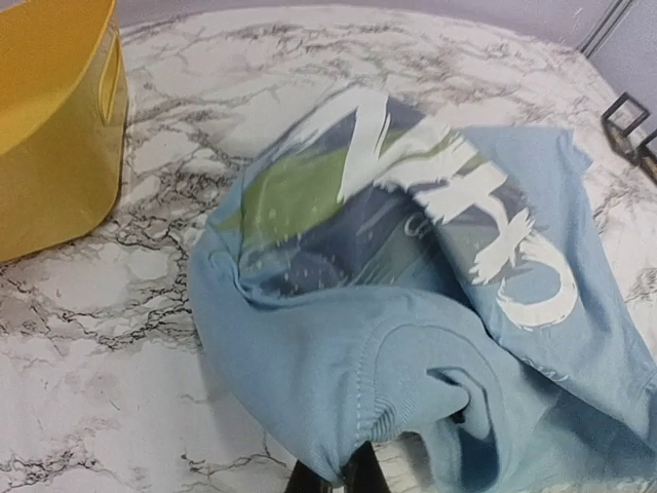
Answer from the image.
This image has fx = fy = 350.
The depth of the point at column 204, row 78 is 30.0 cm.
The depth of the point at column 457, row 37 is 43.1 cm.
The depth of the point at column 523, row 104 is 38.6 cm.
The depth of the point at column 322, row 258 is 20.3 cm.
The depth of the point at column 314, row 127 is 21.7 cm.
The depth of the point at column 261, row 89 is 30.3 cm.
